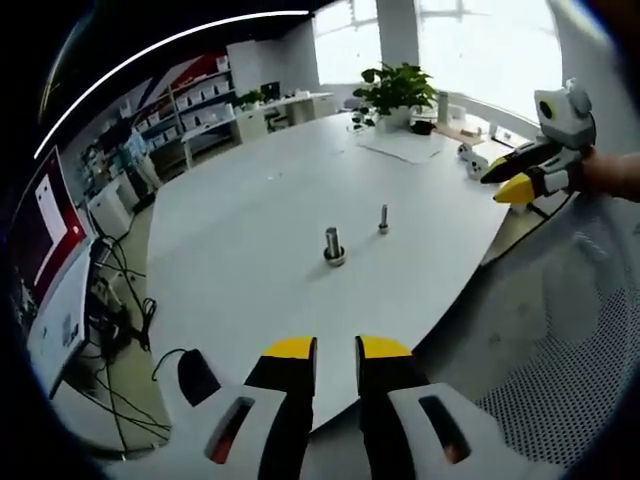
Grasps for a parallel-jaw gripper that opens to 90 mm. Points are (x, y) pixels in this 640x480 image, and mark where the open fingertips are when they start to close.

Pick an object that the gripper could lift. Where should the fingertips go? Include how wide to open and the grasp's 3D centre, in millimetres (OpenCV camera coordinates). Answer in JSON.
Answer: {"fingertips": [[316, 241], [351, 250]], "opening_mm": 61, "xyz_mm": [1, 5, 341]}

